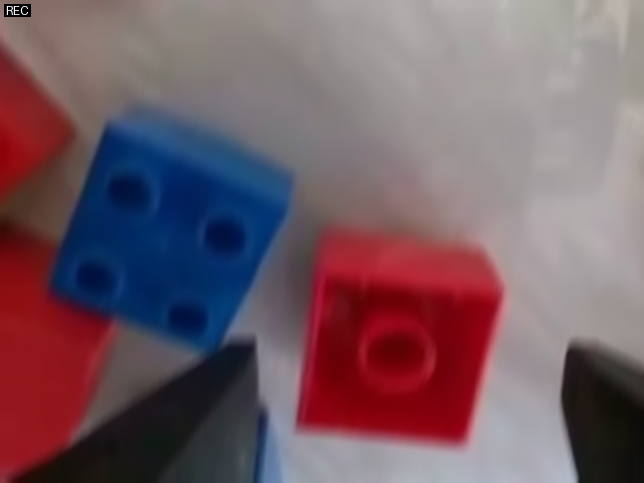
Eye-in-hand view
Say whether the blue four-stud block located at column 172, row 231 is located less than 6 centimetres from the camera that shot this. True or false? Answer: false
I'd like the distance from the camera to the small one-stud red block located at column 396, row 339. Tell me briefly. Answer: Somewhere near 12.4 centimetres.
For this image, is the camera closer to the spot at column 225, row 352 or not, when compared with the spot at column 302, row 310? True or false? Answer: true
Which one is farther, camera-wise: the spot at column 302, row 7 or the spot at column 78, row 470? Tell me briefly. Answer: The spot at column 302, row 7 is further away.
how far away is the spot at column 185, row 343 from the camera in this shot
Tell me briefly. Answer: Roughly 12.3 centimetres.
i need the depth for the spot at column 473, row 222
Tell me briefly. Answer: About 14.1 centimetres.
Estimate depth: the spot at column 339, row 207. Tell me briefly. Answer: Its depth is about 14.0 centimetres.
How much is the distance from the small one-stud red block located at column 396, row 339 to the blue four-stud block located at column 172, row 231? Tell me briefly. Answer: ~4.2 centimetres
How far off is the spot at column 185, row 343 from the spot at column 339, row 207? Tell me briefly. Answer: Roughly 4.0 centimetres in a straight line.
